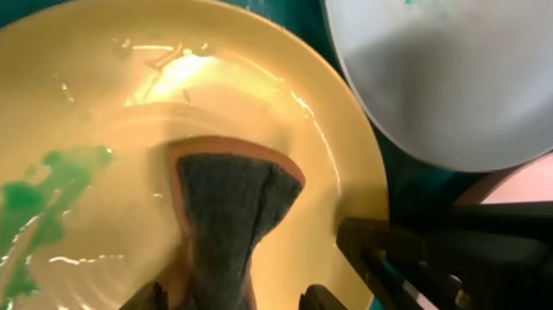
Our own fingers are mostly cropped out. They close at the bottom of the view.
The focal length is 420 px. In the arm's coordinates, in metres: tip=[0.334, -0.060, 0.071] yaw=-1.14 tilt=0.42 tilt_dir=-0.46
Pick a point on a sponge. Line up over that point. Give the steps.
Sponge: at (224, 226)
Going straight down, the gripper lands at: (184, 225)
Error right in the image ≈ 0.013 m
Error up in the image ≈ 0.001 m
Image right, in the arm's axes = (cos(yaw), sin(yaw)) = (cos(-1.14), sin(-1.14)) = (0.418, -0.909)
Image up, in the arm's axes = (-sin(yaw), cos(yaw)) = (0.909, 0.418)
Move = error right × image right + error up × image up = 0.013 × (0.418, -0.909) + 0.001 × (0.909, 0.418) = (0.006, -0.011) m
Goal = tip + move = (0.334, -0.060) + (0.006, -0.011) = (0.340, -0.071) m
Distance to move = √(0.006² + (-0.011)²) = 0.013 m
Lined up to begin with (within 0.02 m)? 0.013 < 0.02, so yes
